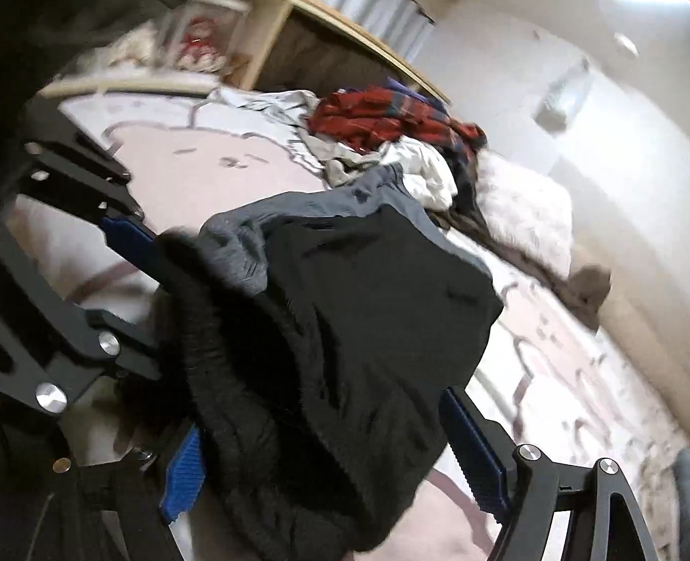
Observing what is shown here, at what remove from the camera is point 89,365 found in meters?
0.064

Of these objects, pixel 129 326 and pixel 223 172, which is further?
pixel 223 172

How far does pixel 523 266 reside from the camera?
786 mm

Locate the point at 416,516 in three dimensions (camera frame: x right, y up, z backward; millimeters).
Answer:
(37, -116, -118)

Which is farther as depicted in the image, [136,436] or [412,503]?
[412,503]

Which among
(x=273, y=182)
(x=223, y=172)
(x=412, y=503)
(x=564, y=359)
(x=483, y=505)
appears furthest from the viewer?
(x=564, y=359)

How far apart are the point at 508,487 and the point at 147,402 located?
0.460ft

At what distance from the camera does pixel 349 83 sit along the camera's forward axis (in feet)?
2.782

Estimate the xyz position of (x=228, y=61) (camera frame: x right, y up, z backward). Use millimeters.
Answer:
(-272, 536, -569)

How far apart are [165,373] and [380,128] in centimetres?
59.8

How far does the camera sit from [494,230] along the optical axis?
80.8 centimetres

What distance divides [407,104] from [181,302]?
0.648 meters

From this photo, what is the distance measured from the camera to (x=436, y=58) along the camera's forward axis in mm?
1251

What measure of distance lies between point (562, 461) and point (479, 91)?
5.016 feet

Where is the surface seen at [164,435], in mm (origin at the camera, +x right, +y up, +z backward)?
(-54, -46, -73)

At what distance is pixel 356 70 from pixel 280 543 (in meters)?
1.079

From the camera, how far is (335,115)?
58.8cm

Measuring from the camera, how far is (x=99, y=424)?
8.9cm

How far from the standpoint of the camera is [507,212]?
0.828 metres

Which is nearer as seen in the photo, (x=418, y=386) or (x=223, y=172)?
(x=418, y=386)

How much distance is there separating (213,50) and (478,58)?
4.141 ft

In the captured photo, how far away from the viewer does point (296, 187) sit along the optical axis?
0.396 metres

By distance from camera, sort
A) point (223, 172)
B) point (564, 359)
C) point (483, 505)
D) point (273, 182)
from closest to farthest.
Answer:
point (483, 505)
point (223, 172)
point (273, 182)
point (564, 359)
